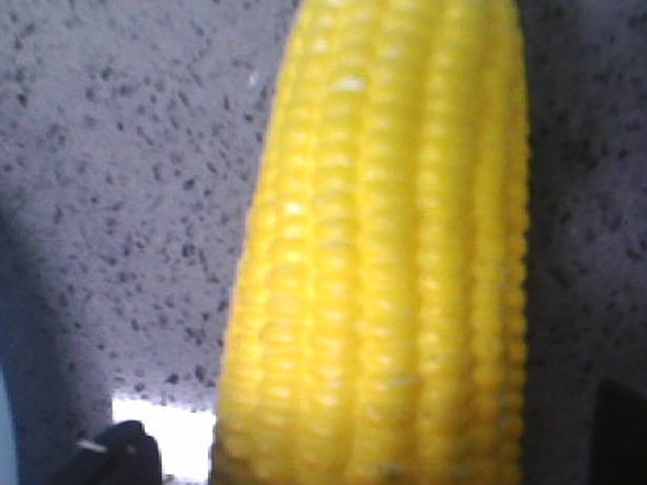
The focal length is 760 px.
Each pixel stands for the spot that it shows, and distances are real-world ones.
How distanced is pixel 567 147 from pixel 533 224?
16 mm

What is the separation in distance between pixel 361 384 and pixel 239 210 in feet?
0.207

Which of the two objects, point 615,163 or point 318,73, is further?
point 615,163

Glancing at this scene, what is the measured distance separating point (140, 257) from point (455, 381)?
0.080 m

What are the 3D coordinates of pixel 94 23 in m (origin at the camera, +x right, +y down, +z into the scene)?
(-0.048, -0.046, 0.164)

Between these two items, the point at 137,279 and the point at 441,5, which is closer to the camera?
the point at 441,5

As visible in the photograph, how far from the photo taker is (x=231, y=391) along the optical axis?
11.2 centimetres

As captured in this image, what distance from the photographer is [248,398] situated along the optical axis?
10.9 centimetres

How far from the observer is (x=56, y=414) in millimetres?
160

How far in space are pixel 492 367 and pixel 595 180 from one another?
55mm

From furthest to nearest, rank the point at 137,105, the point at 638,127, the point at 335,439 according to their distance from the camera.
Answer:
the point at 137,105, the point at 638,127, the point at 335,439

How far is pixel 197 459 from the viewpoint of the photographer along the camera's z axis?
0.153m

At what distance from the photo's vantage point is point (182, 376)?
0.509 ft

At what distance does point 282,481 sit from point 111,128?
9.0 centimetres

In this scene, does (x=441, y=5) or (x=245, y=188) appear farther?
(x=245, y=188)

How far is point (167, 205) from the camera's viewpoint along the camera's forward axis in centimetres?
15.8

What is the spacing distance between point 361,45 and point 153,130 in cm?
6.4

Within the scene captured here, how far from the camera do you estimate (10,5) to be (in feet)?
0.553

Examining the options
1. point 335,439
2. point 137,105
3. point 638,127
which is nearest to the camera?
point 335,439

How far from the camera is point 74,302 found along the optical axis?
0.161m

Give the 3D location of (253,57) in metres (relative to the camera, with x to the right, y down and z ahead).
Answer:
(-0.014, -0.038, 0.157)

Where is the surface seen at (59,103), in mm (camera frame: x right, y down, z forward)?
(-55, -29, 165)

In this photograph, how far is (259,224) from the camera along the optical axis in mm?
115
